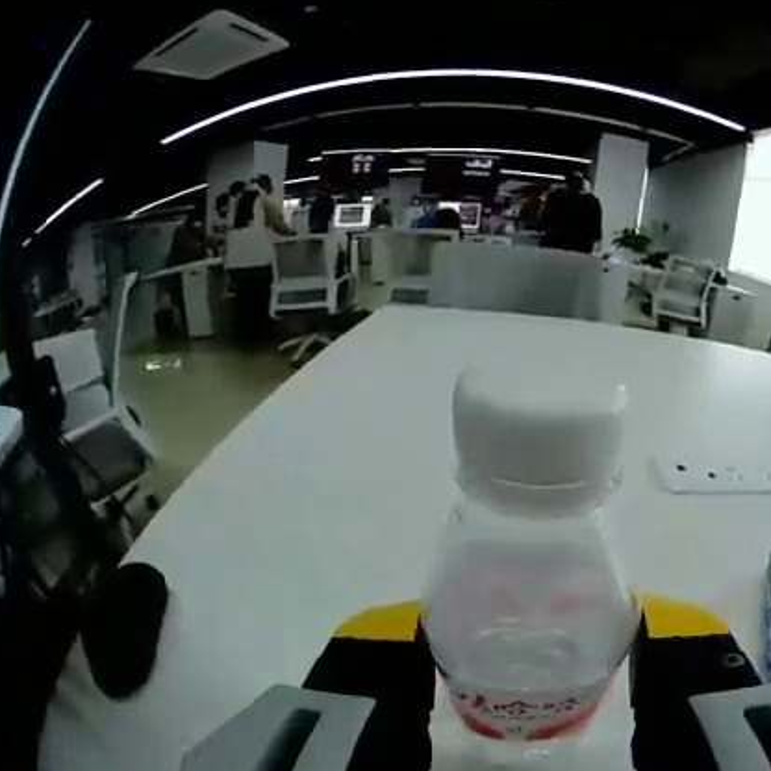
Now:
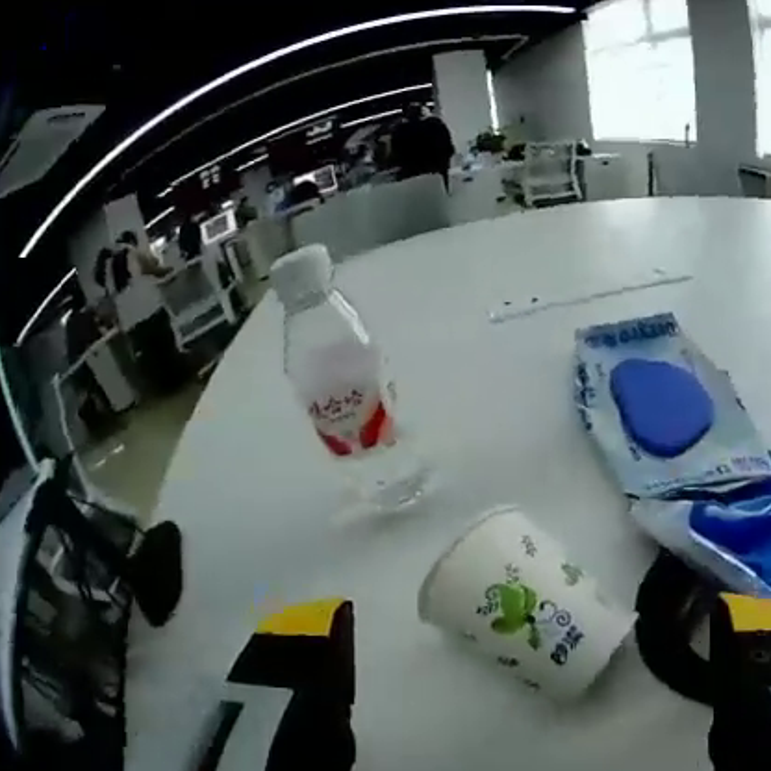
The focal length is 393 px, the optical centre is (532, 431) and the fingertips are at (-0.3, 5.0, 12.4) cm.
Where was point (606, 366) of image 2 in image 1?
out of view
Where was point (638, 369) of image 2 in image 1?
out of view
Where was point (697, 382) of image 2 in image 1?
out of view
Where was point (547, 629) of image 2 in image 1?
out of view
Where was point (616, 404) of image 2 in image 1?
out of view
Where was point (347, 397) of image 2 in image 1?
[551, 703]
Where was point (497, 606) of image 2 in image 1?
out of view
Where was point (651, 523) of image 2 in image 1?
out of view
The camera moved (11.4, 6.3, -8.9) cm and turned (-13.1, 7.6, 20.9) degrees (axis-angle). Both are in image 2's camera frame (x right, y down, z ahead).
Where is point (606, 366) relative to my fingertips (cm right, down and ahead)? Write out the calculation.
In image 1: out of view, so can't triangulate
Estimated depth ≈ 33.2 cm
Right of the camera ≈ 6.4 cm
Down from the camera ≈ -5.6 cm
From the fingertips = (right, down, depth) - fingertips = (6.4, -5.6, 33.2) - (-0.3, 5.0, 12.4) = (6.7, -10.6, 20.8) cm
Between the fingers? no
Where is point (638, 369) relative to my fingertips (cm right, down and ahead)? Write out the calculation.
In image 1: out of view, so can't triangulate
Estimated depth ≈ 32.2 cm
Right of the camera ≈ 9.0 cm
Down from the camera ≈ -5.2 cm
From the fingertips = (right, down, depth) - fingertips = (9.0, -5.2, 32.2) - (-0.3, 5.0, 12.4) = (9.3, -10.2, 19.8) cm
Between the fingers? no
